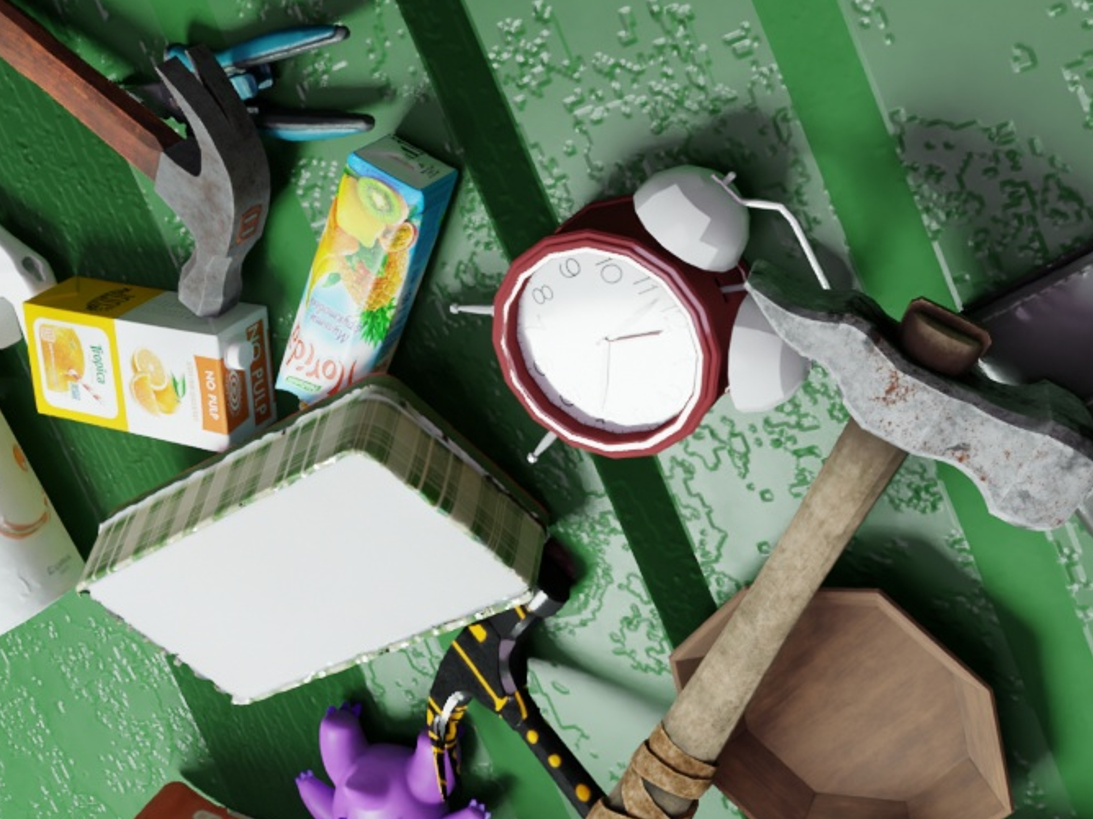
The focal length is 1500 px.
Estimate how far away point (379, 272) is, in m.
0.615
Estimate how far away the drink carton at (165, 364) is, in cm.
71.1
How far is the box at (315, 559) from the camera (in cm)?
67.3
